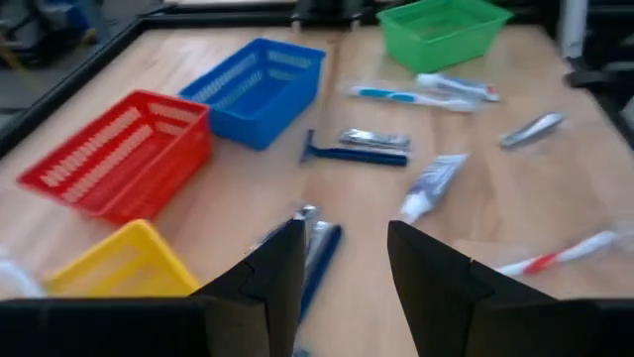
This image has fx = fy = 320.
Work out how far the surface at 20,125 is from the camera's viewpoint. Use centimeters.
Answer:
40.8 cm
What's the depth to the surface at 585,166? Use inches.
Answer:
12.6 in
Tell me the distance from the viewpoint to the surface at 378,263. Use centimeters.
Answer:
26.4 cm
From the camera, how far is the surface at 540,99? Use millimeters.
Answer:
396 mm
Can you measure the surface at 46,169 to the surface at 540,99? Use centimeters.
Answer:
55.2 cm
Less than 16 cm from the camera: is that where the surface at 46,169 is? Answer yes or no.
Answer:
No
